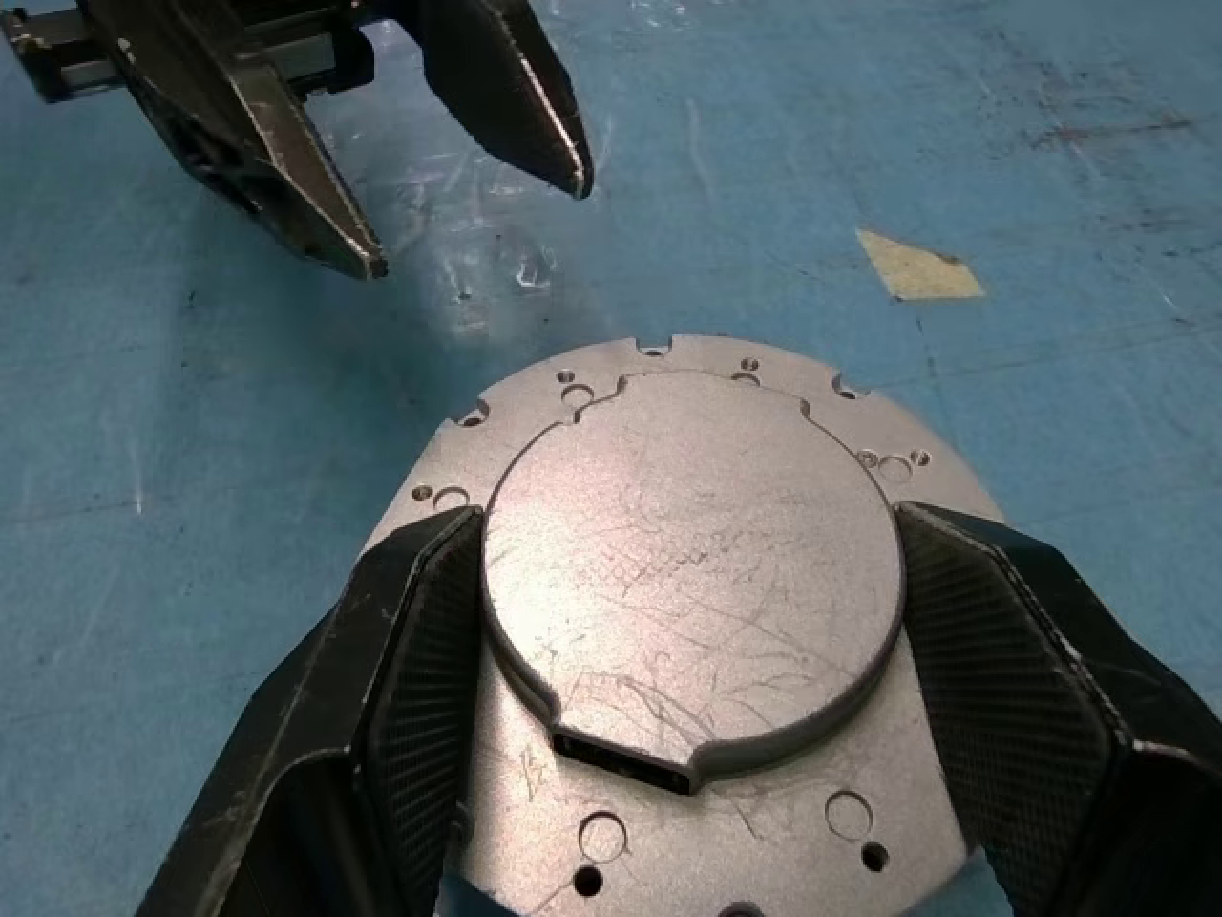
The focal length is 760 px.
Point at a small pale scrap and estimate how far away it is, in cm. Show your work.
Pixel: (913, 272)
Edges: (870, 261), (982, 295)
Size in pixels = √((982 - 870)² + (295 - 261)²) = 117 px
Actual size ≈ 2.8 cm
Distance = focal length · actual size / size in pixels = 760 · 2.8 / 117 = 18.2 cm
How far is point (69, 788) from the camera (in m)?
0.12
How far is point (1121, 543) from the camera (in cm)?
14.8
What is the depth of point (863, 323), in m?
0.18
